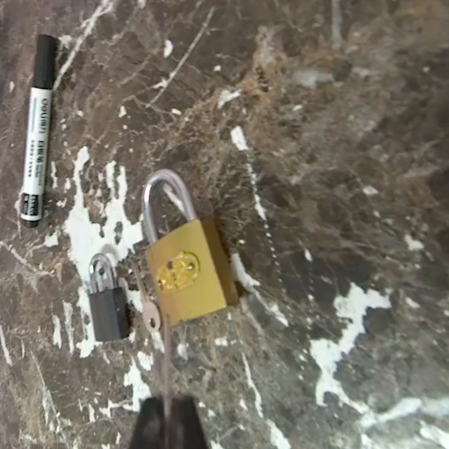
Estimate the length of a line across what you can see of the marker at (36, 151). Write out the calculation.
Actual size ~ 14.2 cm
Endpoints: (30, 226), (46, 35)
Size in pixels = sqrt((46 - 30)**2 + (226 - 35)**2) = 192 px
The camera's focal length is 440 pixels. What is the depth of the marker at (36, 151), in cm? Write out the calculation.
Depth = focal length * actual size / size in pixels = 440 * 14.2 / 192 = 32.5 cm
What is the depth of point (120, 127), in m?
0.271
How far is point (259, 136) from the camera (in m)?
0.188
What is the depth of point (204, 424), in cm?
21.9
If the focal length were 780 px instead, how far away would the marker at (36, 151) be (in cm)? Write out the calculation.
Depth = focal length * actual size / size in pixels = 780 * 14.2 / 192 = 57.7 cm
